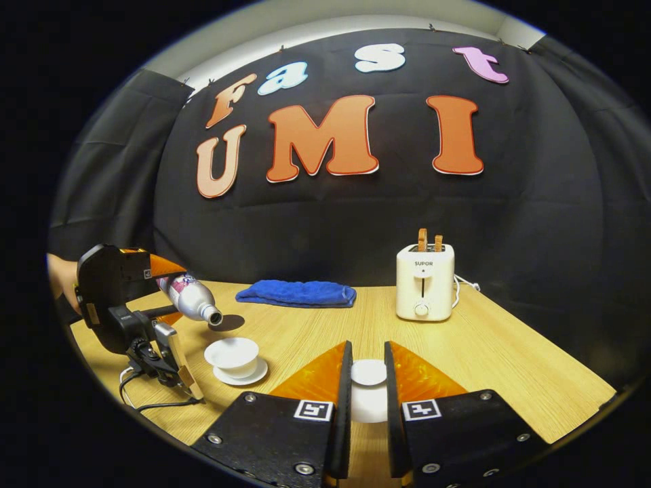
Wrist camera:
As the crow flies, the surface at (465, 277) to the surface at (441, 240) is 10 inches.
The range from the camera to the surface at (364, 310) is 20 inches.
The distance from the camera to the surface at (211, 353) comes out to 10 inches.
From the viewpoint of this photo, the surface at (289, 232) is 28 inches away.
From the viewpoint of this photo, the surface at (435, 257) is 14 inches away.
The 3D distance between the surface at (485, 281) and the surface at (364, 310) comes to 15 inches.
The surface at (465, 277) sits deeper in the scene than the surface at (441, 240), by 5 inches.
